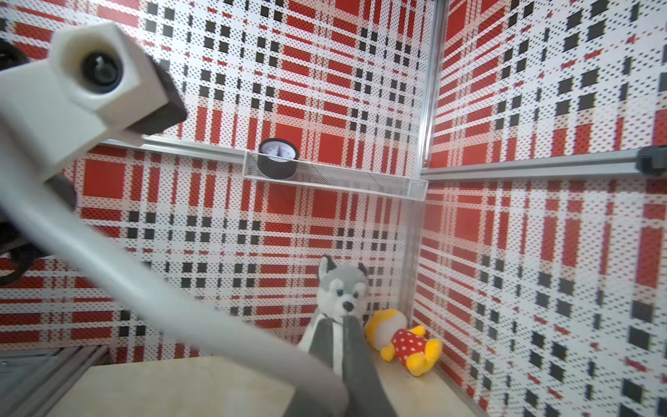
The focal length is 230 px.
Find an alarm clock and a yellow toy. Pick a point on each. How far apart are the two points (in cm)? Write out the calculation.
Alarm clock: at (279, 168), depth ~ 49.5 cm
Yellow toy: at (399, 342), depth ~ 56.6 cm
Offset across the image ~ 47.1 cm
Depth offset = 56.6 - 49.5 = 7.1 cm
Distance = sqrt(offset across the image**2 + depth offset**2) = sqrt(47.1**2 + 7.1**2) = 47.6 cm
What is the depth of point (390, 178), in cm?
65.2
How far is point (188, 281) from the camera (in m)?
0.554
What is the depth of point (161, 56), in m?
0.503
